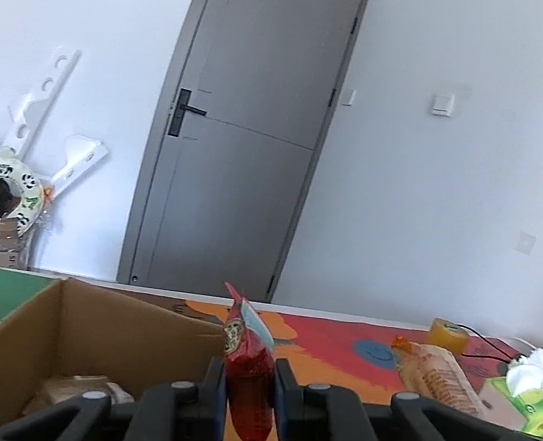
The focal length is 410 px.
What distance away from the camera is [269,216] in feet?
7.082

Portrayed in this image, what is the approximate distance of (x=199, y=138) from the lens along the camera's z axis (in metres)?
1.911

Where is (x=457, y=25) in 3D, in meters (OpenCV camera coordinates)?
(0.718, -0.773, 1.320)

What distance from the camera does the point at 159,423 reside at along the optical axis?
0.074 metres

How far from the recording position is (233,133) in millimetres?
1968

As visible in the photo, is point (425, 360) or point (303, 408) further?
point (425, 360)

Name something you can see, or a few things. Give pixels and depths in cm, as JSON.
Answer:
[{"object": "cardboard box", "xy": [125, 338], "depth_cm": 30.4}, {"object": "tissue box", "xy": [527, 407], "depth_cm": 40.5}]

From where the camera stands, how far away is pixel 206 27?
5.814 feet

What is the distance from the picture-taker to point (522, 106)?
3.359ft

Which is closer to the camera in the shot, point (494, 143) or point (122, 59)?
point (494, 143)

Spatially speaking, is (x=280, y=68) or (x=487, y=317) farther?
(x=280, y=68)

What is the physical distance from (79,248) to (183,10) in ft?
4.127

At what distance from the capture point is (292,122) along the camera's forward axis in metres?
2.058

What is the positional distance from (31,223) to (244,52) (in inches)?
49.25

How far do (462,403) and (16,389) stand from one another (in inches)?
11.67

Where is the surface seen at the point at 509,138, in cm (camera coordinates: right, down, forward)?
(71.8, -26.9, 106.0)

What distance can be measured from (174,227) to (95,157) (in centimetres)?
54.2

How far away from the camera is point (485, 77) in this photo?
1.175 m
